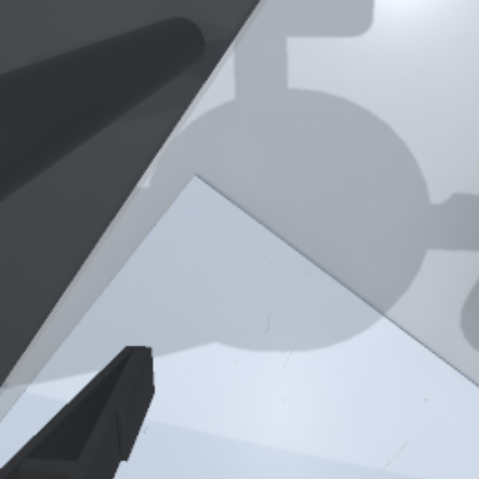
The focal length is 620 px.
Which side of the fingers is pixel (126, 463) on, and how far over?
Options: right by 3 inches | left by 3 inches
left by 3 inches
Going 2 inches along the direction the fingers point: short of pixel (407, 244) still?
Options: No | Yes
Yes
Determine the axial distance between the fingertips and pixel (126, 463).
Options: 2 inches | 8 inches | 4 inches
4 inches
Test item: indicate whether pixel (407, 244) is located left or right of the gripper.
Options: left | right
right
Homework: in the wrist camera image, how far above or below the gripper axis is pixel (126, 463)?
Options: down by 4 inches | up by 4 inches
down by 4 inches
